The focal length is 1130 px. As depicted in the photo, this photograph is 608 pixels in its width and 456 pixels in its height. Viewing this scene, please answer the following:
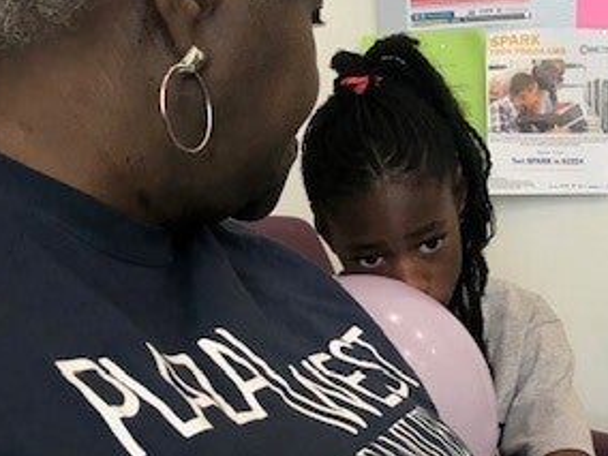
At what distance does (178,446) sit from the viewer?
2.08 feet

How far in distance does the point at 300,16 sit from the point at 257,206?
0.15 m

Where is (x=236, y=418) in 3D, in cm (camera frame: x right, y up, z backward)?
(-4, -12, -69)

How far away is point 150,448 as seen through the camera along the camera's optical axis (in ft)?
2.04

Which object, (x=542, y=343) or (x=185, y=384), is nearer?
(x=185, y=384)

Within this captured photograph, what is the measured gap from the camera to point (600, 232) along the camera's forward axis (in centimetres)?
201

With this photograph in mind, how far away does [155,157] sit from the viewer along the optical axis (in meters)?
0.74

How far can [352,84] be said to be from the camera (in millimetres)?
1549

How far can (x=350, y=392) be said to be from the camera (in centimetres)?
84

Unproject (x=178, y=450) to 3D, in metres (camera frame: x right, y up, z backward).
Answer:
(-0.07, -0.12, -0.63)

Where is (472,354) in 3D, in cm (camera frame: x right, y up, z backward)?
(18, -14, -120)

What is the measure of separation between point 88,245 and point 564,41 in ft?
4.71

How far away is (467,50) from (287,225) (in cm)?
52

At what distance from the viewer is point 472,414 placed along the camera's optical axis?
1.19m

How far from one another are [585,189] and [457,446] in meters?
1.15

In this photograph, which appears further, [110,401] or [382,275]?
[382,275]

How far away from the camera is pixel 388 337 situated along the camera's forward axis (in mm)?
1062

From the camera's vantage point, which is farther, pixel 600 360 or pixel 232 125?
pixel 600 360

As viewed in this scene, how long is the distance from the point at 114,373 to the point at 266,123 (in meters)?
0.22

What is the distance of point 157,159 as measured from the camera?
75 cm

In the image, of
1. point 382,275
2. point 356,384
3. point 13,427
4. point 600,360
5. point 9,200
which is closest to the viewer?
point 13,427

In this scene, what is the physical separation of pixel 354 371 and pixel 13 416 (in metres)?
0.35

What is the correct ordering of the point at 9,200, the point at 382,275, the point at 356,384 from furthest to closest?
the point at 382,275 > the point at 356,384 > the point at 9,200
